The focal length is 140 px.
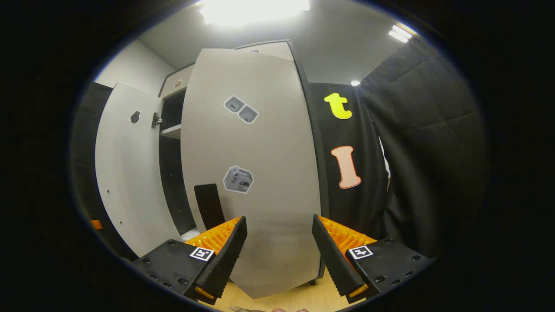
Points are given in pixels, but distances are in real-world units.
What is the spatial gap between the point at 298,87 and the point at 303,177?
0.24 meters

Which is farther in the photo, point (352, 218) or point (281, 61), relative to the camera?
point (352, 218)

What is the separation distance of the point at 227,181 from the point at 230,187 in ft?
0.05

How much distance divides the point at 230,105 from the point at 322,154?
0.24 m

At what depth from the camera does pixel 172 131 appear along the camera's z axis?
0.36 meters

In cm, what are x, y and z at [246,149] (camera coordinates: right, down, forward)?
(-6.7, -2.2, 27.6)

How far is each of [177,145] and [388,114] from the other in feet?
4.05

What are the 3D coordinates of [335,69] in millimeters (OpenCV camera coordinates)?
(562, -1015, 1010)

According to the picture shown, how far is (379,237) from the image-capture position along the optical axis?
681 millimetres

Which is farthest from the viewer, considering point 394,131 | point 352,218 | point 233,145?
point 352,218

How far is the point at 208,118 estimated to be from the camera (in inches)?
10.74

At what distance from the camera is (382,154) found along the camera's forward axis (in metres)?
0.82

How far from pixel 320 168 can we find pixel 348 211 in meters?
0.74

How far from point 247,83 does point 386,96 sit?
0.94 meters

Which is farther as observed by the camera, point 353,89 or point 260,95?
point 353,89

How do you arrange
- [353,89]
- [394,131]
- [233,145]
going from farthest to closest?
[353,89]
[394,131]
[233,145]

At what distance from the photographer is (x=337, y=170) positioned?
0.81 meters

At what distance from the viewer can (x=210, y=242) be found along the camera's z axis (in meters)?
0.08

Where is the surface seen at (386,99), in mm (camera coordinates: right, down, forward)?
(751, -479, 655)

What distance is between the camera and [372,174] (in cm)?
82.2

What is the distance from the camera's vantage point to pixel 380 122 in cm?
79.3

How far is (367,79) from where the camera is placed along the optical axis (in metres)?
0.80

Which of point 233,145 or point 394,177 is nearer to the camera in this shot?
point 233,145
